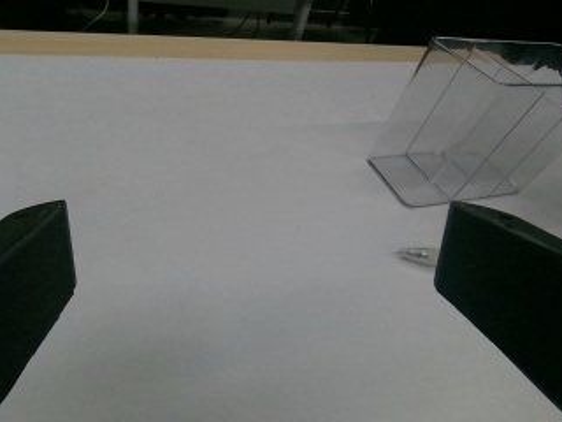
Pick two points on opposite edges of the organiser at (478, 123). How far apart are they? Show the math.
Actual size: about 16.1 cm
Edge pixels: (393, 195), (553, 42)
Apparent size = sqrt((553 - 393)^2 + (195 - 42)^2) = 221 px
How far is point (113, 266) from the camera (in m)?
0.204
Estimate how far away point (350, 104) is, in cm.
37.9
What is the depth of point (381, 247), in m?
0.250
